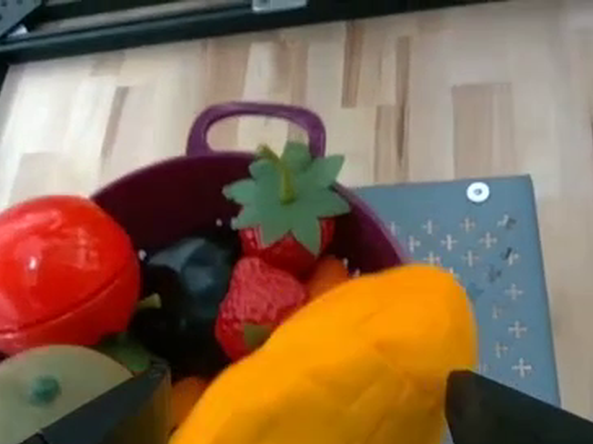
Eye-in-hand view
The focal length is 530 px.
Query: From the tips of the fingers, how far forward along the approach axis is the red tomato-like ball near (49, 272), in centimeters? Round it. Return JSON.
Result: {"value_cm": 6}
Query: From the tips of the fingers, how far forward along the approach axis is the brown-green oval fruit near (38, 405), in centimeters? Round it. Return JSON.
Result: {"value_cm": 2}
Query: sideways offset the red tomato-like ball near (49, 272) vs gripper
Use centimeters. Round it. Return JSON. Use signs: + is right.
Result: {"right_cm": -7}
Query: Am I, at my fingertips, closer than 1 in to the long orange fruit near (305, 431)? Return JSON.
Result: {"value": true}
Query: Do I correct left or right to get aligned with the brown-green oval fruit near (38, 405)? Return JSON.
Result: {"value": "left"}
